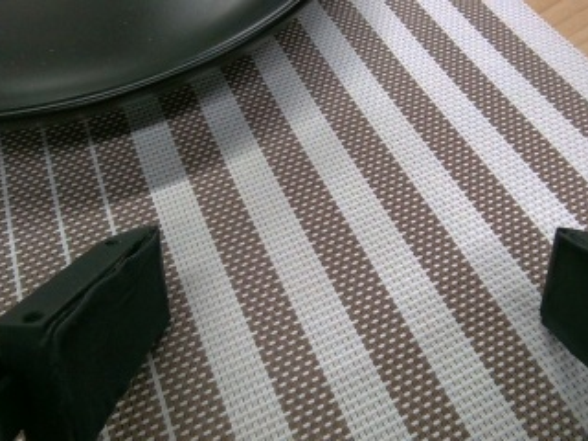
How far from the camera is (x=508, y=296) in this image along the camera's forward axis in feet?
0.31

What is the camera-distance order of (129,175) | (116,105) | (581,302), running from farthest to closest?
1. (129,175)
2. (116,105)
3. (581,302)

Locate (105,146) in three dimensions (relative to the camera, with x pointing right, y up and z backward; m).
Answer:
(-0.057, 0.023, -0.124)

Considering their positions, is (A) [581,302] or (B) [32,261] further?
(B) [32,261]

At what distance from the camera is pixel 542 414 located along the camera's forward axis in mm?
83

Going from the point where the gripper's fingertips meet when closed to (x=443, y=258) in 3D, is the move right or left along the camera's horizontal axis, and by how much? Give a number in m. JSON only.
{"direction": "right", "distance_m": 0.023}

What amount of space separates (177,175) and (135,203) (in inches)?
0.55

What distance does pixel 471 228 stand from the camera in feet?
0.34

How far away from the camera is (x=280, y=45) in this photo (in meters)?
0.14

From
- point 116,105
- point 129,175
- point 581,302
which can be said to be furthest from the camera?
point 129,175

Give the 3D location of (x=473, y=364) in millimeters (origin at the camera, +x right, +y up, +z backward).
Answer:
(41, -33, -89)

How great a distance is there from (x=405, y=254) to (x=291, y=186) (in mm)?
37

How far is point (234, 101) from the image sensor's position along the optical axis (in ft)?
0.42

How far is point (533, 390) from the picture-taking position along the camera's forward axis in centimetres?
8.6

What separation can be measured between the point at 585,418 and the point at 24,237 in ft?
0.47

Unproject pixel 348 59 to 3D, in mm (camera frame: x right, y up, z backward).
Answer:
(19, 55, -136)

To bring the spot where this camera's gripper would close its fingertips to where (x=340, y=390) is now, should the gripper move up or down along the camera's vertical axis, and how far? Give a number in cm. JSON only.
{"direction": "down", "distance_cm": 3.1}

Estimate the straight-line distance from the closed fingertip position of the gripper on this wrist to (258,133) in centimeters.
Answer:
4.5

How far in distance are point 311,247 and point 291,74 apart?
0.06m

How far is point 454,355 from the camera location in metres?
0.09

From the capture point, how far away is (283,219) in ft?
0.36

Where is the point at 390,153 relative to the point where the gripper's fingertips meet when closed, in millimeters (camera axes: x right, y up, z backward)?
(13, 27, -4)

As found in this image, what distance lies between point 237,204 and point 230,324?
0.108 feet

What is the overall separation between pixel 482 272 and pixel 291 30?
0.348ft

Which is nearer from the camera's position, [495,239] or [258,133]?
[495,239]

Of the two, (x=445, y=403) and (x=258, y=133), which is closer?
(x=445, y=403)

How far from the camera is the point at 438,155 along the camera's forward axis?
116 millimetres
